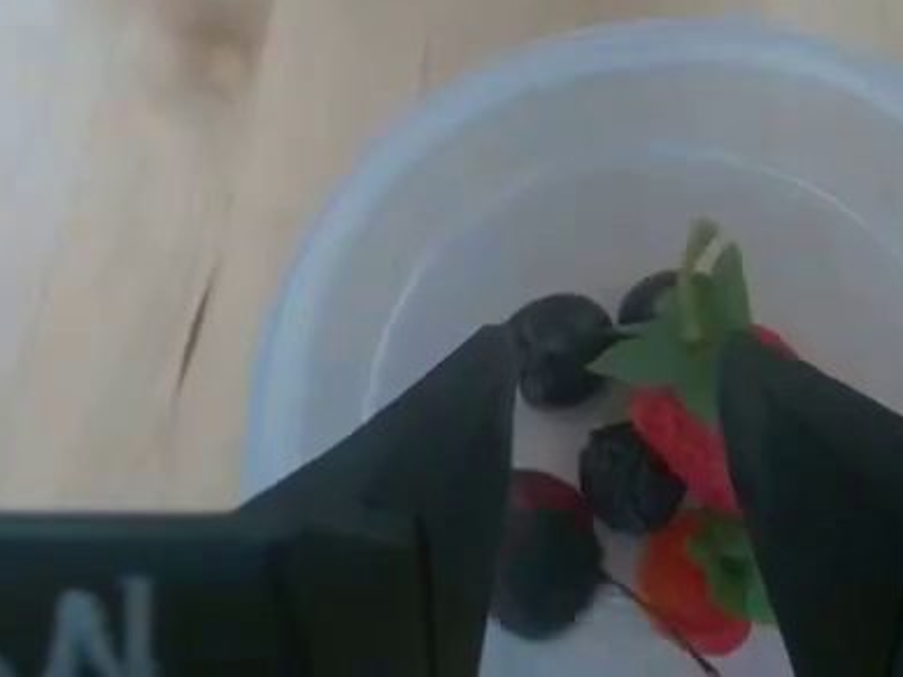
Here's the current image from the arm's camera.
Suppose the dark berry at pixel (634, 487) and a cup placed at the exact middle of the image trade positions. Which way does the dark berry travel, right or left?
left
Placing a thin print of this photo face down on a lightbox and looking down through the paper, which side would the red strawberry at pixel (669, 575) appear on: right or left?
left
